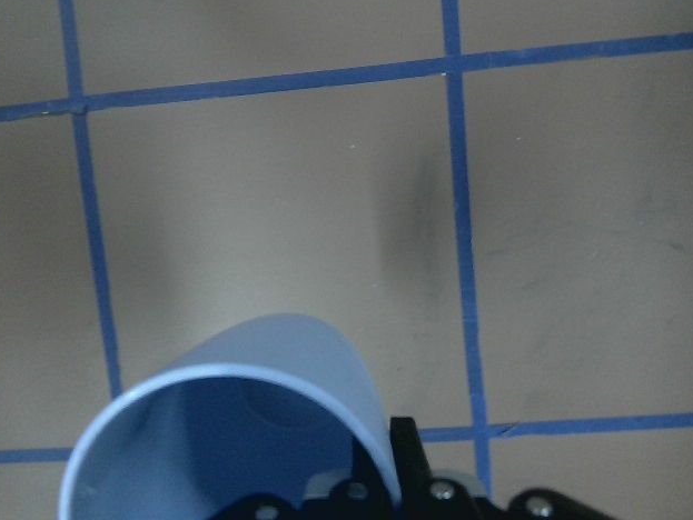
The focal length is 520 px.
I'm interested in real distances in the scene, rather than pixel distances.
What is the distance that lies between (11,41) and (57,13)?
3.6cm

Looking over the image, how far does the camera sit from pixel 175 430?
0.17 metres

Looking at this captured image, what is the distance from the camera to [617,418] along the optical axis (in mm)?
337

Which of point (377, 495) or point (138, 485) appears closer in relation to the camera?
point (377, 495)

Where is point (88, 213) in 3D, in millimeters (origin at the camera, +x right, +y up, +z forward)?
(-171, 31, 342)

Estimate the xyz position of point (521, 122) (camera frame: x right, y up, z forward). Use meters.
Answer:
(0.107, 0.084, 0.318)

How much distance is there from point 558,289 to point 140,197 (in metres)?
0.28

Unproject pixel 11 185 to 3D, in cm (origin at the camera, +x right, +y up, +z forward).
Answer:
(-22.3, 5.0, 34.3)

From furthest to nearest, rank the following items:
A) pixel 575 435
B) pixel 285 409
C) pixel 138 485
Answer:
pixel 575 435, pixel 285 409, pixel 138 485

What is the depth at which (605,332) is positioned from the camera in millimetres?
331

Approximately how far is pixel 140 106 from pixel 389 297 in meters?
0.20

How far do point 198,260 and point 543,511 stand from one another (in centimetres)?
28.0

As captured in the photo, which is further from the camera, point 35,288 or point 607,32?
point 35,288

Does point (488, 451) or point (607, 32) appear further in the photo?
point (488, 451)

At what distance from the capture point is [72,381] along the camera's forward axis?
358 millimetres

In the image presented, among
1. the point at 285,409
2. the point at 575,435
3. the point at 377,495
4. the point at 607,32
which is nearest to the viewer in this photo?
the point at 377,495

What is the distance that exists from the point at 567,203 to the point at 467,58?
0.11m

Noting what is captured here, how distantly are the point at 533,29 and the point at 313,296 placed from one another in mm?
213

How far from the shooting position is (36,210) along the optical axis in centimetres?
34.4

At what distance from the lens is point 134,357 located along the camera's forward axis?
1.158 ft

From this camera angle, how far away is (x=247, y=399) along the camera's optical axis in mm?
207

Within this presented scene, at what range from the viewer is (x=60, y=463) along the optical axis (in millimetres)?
366

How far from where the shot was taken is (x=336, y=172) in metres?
0.33
